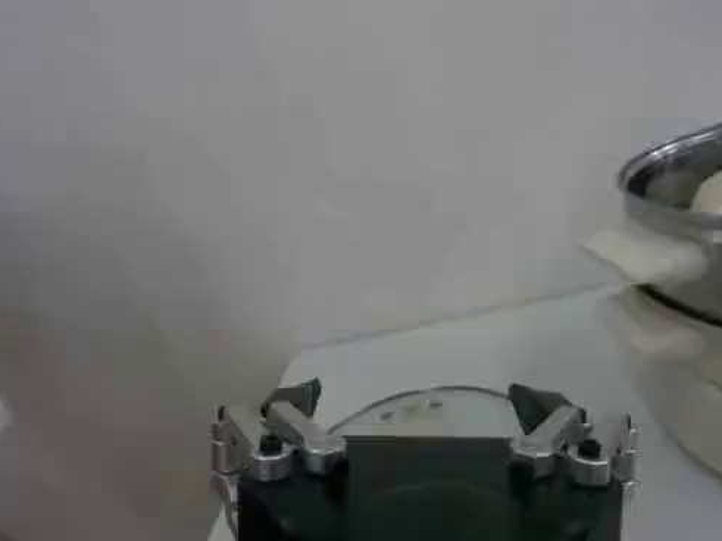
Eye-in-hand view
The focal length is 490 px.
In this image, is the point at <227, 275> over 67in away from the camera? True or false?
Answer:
false
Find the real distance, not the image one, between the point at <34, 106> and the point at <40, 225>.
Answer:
approx. 6.9in
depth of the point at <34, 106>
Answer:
approx. 27.1in
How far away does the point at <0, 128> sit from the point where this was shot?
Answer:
approx. 27.8in
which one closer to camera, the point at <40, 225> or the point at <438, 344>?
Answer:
the point at <438, 344>
